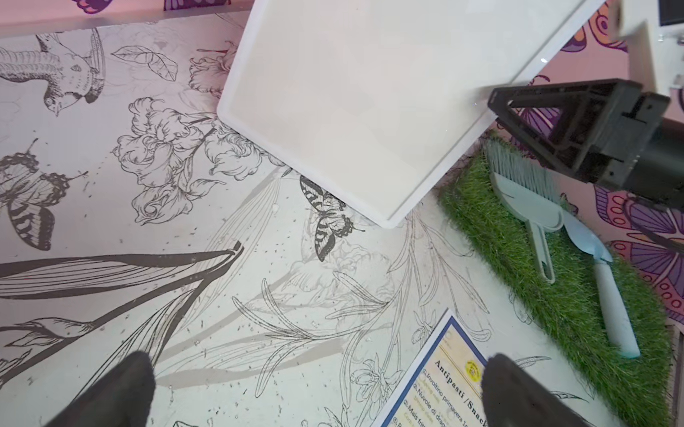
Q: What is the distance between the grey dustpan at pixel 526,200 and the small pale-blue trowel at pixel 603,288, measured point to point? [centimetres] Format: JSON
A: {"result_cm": 12.8}
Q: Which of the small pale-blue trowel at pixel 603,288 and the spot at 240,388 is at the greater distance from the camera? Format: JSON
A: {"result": "small pale-blue trowel at pixel 603,288"}
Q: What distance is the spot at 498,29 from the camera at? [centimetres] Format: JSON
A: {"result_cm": 25.3}
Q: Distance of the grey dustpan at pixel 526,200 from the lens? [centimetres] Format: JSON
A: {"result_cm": 47.4}
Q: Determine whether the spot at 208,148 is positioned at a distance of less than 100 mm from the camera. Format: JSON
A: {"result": false}
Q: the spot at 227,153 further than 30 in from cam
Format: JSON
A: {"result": false}
